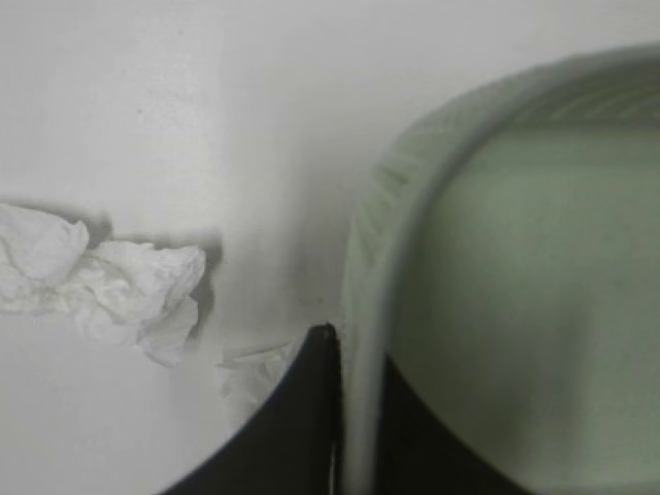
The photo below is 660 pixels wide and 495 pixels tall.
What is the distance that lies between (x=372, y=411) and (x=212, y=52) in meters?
0.146

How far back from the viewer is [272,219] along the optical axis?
0.640 ft

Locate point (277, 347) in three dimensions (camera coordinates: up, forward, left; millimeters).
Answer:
(-45, 202, 22)

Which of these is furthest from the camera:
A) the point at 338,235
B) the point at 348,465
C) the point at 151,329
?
the point at 338,235

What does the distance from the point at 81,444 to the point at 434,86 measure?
19.5cm

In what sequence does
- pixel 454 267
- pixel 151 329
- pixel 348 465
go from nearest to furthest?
pixel 348 465
pixel 454 267
pixel 151 329

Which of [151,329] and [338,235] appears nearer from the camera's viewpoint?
[151,329]

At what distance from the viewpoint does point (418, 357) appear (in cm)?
15.5

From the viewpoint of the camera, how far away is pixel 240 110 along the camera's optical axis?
0.187 metres

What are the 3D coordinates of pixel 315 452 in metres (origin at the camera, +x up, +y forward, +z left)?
(-0.031, 0.072, 0.003)

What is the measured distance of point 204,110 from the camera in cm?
18.5

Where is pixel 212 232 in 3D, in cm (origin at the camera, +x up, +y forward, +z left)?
(0.0, 19.3, 4.6)

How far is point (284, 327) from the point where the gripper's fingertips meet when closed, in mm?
85

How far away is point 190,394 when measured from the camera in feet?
0.660

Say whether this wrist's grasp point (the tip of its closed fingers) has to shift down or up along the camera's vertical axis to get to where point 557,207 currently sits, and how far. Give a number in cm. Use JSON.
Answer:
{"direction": "up", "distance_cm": 4.0}

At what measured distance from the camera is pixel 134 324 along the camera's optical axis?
0.172m

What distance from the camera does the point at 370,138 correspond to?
0.195 meters

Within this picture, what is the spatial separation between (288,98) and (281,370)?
0.104 m

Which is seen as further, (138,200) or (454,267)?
(138,200)

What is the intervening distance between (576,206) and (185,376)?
0.505 feet

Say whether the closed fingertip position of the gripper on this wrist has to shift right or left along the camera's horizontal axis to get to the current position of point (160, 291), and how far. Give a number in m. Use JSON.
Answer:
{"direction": "left", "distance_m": 0.061}

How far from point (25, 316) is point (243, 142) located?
3.93 inches

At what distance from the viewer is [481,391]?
16.0 centimetres

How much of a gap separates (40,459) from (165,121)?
0.459 feet

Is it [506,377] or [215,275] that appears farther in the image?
[215,275]

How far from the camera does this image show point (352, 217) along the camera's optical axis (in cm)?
19.8

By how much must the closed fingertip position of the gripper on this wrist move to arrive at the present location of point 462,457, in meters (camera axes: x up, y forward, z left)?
(0.002, -0.050, -0.015)
